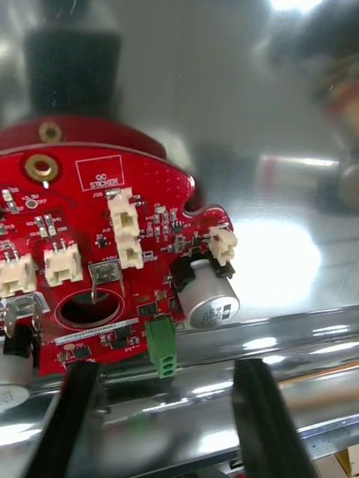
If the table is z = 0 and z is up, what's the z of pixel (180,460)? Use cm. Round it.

3 cm.

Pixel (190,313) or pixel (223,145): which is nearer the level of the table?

Pixel (223,145).

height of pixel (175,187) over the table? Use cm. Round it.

2 cm.

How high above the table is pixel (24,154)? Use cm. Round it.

2 cm.

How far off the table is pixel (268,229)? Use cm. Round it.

0 cm.

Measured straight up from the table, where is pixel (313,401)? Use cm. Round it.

2 cm.

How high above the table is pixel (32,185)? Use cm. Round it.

2 cm.

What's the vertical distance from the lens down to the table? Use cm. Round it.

8 cm.

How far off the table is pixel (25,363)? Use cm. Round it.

2 cm.

